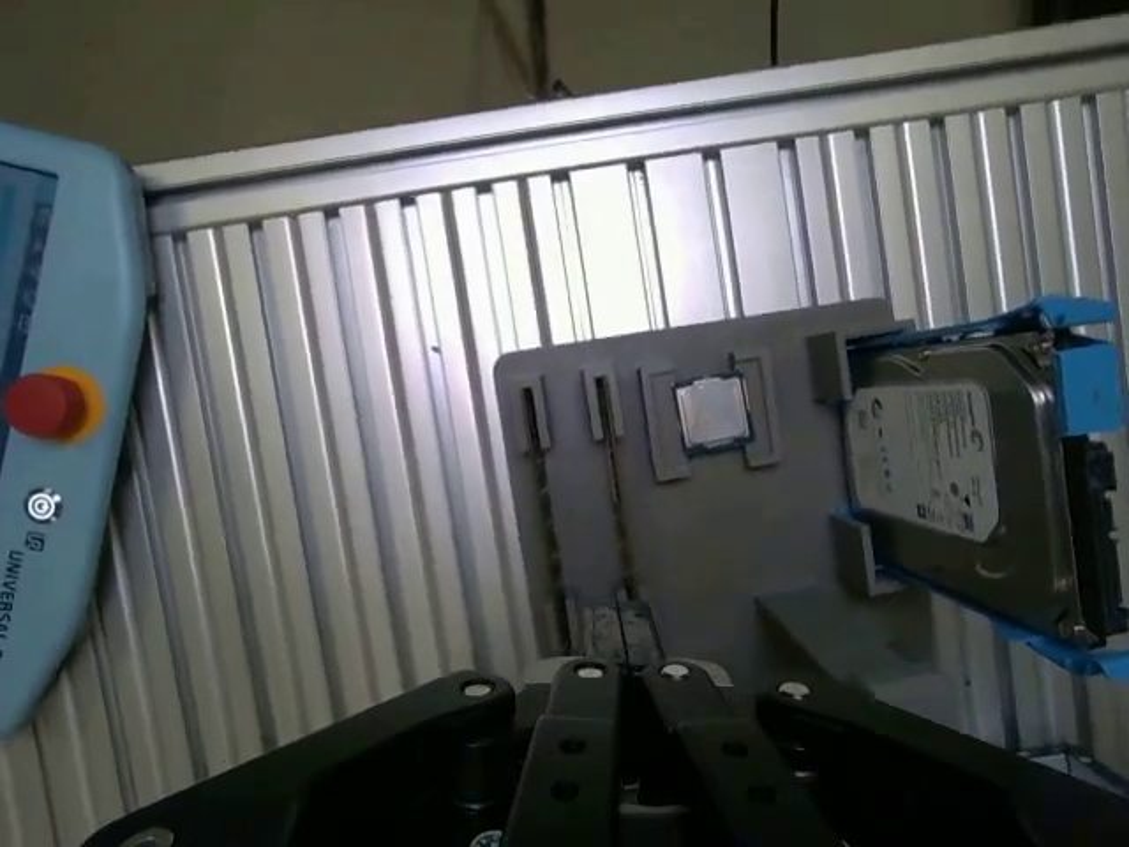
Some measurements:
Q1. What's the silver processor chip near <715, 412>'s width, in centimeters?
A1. About 3.4 centimeters.

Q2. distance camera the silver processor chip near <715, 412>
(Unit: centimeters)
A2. About 34.4 centimeters.

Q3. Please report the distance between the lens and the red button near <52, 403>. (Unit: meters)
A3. About 0.310 meters.

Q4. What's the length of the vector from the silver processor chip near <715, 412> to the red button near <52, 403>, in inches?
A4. About 12.1 inches.

